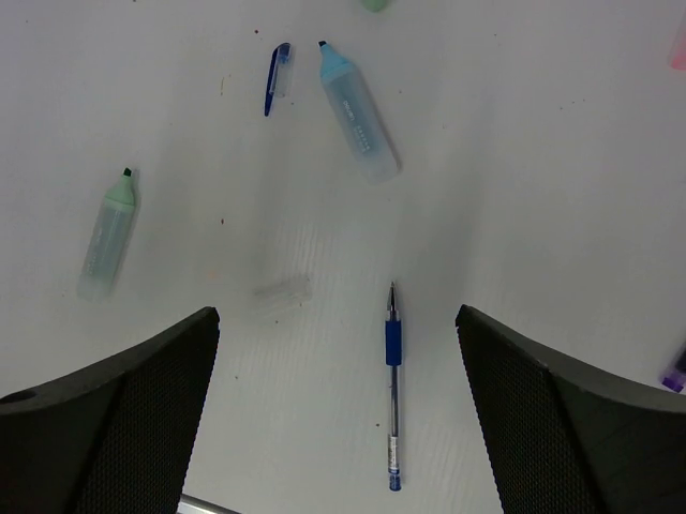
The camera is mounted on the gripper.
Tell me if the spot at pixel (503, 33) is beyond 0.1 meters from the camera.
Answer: Yes
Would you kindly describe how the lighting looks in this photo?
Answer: The lighting is rather dim and uneven, with soft shadows across the pale surface.
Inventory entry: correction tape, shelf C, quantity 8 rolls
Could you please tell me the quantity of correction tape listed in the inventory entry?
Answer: 8 rolls
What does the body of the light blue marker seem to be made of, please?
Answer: It seems to be made of translucent plastic.
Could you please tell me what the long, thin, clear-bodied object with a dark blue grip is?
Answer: A pen
